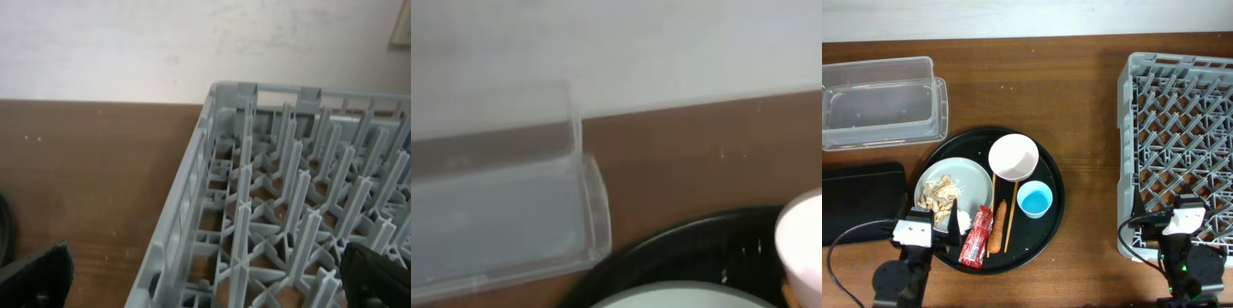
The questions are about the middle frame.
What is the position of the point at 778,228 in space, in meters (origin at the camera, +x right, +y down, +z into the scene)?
(0.117, 0.054, 0.288)

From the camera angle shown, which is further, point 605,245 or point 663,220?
point 663,220

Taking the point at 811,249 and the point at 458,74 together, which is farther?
the point at 458,74

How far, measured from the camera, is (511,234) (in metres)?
0.34

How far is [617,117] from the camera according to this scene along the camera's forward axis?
2.015 ft

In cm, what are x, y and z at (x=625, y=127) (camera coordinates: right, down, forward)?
(1.3, -3.5, 58.1)

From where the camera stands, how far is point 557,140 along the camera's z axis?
0.56 m

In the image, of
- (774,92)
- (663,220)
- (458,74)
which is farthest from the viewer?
(774,92)

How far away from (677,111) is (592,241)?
309 millimetres

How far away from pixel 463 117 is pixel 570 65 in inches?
6.76

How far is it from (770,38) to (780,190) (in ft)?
0.92

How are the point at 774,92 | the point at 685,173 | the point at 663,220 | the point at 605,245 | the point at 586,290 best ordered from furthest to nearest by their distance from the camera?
the point at 774,92 > the point at 685,173 > the point at 663,220 > the point at 605,245 > the point at 586,290

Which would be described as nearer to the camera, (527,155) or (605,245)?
(605,245)

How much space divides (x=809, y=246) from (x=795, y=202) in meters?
0.04

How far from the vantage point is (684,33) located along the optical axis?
0.58 meters

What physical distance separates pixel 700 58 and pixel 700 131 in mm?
119

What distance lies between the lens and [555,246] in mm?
351

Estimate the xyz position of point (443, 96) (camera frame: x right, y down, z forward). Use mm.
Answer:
(-238, -79, 596)

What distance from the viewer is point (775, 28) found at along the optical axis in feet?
1.93

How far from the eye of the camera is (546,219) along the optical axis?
0.34m

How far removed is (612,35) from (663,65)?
8.4cm

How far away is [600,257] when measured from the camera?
1.137ft

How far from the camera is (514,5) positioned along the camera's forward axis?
0.55 metres
